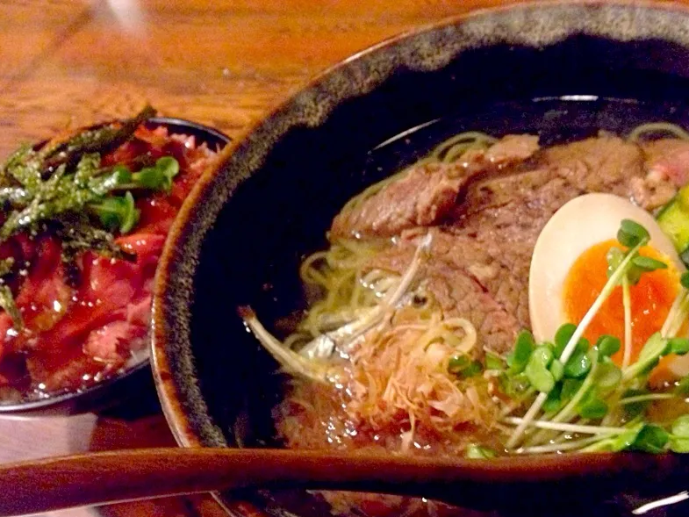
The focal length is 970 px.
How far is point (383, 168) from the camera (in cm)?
30.0
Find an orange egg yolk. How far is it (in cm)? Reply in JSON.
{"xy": [613, 309], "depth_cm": 25.0}
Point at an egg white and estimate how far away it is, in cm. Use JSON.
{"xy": [578, 239], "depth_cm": 26.1}
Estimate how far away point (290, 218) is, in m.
0.282
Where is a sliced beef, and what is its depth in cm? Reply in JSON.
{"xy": [523, 212], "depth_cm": 27.9}
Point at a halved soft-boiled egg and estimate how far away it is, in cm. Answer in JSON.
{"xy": [587, 276], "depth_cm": 25.5}
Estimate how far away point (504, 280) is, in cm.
26.6
